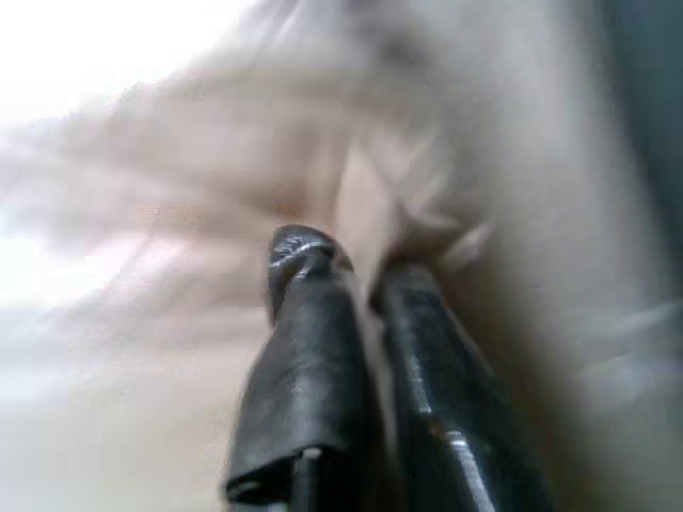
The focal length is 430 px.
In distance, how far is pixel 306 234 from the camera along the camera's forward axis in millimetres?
98

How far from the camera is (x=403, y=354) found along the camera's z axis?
6.1 centimetres

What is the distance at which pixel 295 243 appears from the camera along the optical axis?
91 mm

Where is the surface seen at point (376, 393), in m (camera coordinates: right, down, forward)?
(0.005, 0.019, 0.059)

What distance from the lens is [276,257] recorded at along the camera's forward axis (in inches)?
3.68

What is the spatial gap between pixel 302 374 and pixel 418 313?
0.02m

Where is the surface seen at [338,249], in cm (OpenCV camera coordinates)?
(0.0, -0.1, 9.1)

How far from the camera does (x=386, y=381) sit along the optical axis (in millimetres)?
60

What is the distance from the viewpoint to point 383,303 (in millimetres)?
75

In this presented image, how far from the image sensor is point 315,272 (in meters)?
0.07

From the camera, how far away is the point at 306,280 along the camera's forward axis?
73mm

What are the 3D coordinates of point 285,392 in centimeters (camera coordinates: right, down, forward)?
(-0.7, 1.8, 5.6)

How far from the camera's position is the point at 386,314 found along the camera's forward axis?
7.2 cm
